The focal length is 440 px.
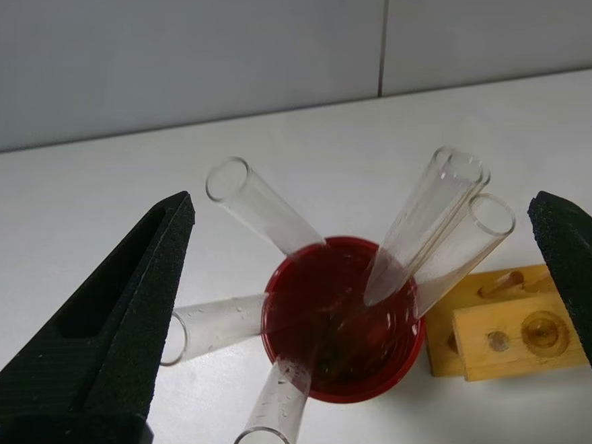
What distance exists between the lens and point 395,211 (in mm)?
324

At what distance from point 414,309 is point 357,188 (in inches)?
5.54

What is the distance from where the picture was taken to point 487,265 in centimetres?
30.0

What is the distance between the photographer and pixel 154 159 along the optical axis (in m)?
0.37

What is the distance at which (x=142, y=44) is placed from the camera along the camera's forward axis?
11.41 inches

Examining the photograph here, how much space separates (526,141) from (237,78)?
0.23 meters

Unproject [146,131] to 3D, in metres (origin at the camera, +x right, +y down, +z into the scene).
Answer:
(-0.128, -0.078, 0.382)

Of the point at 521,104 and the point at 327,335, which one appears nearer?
the point at 327,335

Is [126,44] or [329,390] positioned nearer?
[329,390]

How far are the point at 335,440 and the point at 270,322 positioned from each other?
118 millimetres

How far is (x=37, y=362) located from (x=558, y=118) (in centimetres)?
37.5

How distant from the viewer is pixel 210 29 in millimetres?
280

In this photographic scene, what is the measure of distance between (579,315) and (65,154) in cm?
39.8

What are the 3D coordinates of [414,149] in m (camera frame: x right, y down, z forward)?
(0.095, -0.058, 0.338)

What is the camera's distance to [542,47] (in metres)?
0.31

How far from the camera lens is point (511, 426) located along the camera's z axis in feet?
0.87

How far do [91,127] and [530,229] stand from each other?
35.6 cm

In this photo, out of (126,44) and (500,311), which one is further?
(126,44)

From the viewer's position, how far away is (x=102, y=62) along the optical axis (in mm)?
302

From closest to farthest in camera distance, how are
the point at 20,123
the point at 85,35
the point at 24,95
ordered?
the point at 85,35 → the point at 24,95 → the point at 20,123

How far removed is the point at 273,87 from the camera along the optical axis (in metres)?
0.34

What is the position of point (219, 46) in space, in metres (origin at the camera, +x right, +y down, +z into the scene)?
(-0.051, -0.118, 0.295)

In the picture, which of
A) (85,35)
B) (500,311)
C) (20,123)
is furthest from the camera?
(20,123)
